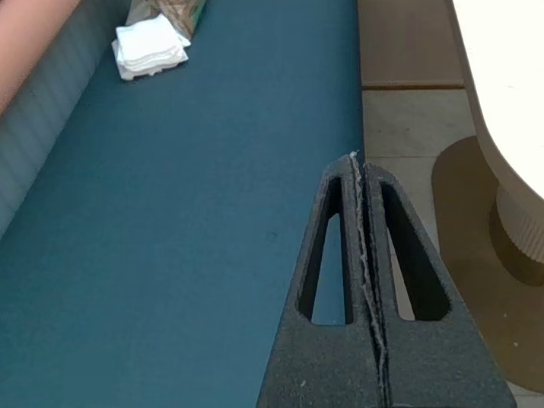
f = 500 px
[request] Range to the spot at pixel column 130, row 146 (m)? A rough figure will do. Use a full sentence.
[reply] Relative to the camera, the spot at pixel column 130, row 146 sits at a depth of 0.89 m.
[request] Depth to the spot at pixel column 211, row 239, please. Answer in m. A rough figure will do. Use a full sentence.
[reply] Measured from the camera, the spot at pixel column 211, row 239 is 0.73 m away.
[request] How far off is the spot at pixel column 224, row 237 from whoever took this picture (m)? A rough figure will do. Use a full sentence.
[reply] The range from the camera to the spot at pixel column 224, row 237 is 0.73 m.
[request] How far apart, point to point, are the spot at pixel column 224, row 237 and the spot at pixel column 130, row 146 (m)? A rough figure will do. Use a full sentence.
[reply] A string stretched from the spot at pixel column 224, row 237 to the spot at pixel column 130, row 146 would measure 0.28 m.
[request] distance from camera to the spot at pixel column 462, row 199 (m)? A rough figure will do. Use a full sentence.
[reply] The spot at pixel column 462, row 199 has a depth from the camera of 1.27 m.
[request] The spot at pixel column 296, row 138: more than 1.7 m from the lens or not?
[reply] no
